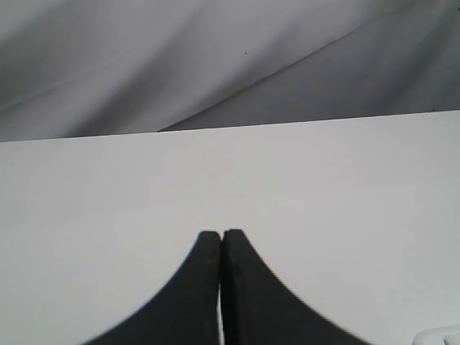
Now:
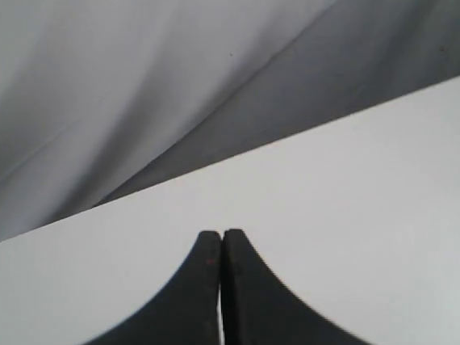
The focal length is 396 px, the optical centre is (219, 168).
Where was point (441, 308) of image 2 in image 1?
[391, 246]
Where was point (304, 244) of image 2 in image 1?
[275, 189]
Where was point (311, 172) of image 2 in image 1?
[296, 146]
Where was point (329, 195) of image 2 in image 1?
[308, 163]
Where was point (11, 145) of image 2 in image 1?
[20, 78]
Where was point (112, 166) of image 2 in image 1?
[108, 129]
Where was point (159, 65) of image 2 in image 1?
[178, 43]
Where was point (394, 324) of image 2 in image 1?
[344, 251]
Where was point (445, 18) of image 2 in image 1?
[443, 79]
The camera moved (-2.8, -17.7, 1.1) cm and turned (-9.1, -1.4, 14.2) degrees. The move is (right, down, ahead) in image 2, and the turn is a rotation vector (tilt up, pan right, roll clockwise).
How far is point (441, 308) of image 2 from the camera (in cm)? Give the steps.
In image 1: (391, 246)
Lens distortion: small
Without the rotation = (391, 246) rotated by (9.1, 1.4, -14.2) degrees = (407, 138)
Disparity in y = 138 - 308 = -170 px
Pixels from centre = 138 - 168 = -30 px
Depth = (focal length * move down - pixels from centre * move ahead) / disparity = (396 * (-17.7) - (-30) * 1.1) / (-170) = (-7009.2 - (-33)) / (-170) = -6976.2 / (-170) = 41.0 cm
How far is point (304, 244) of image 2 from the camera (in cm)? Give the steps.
In image 1: (275, 189)
Lens distortion: small
Without the rotation = (275, 189) rotated by (9.1, 1.4, -14.2) degrees = (281, 111)
Disparity in y = 111 - 244 = -133 px
Pixels from centre = 111 - 168 = -57 px
Depth = (focal length * move down - pixels from centre * move ahead) / disparity = (396 * (-17.7) - (-57) * 1.1) / (-133) = (-7009.2 - (-62.7)) / (-133) = -6946.5 / (-133) = 52.2 cm
